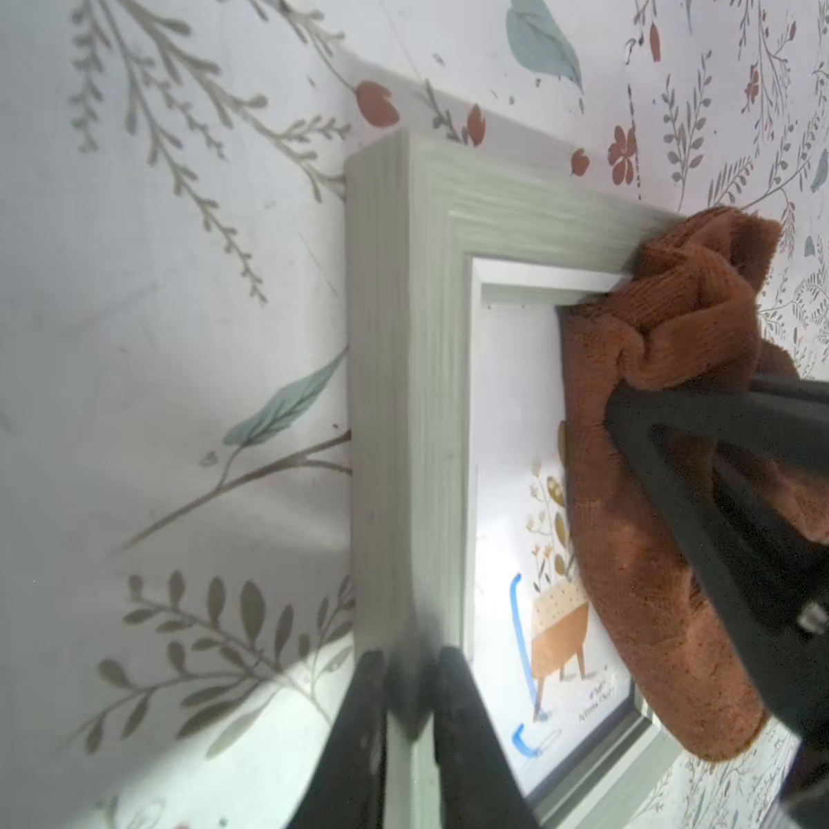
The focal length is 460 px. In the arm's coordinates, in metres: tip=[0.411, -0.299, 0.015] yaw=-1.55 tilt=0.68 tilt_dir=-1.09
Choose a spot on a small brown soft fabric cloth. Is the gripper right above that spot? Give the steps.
Small brown soft fabric cloth: pixel (671, 332)
Where the gripper would land: (380, 629)
Gap right in the picture: about 0.072 m
Gap up in the picture: about 0.064 m
Picture right, in the arm's axes = (cos(yaw), sin(yaw)) = (cos(-1.55), sin(-1.55)) = (0.021, -1.000)
Picture up, in the arm's axes = (-sin(yaw), cos(yaw)) = (1.000, 0.021)
Move = gap right * picture right + gap up * picture up = 0.072 * (0.021, -1.000) + 0.064 * (1.000, 0.021) = (0.066, -0.071) m
Target = tip + move = (0.411, -0.299) + (0.066, -0.071) = (0.477, -0.370) m
Length of the move = sqrt(0.066^2 + (-0.071)^2) = 0.097 m
Lined up (within 0.02 m)? 0.097 >= 0.02, so no
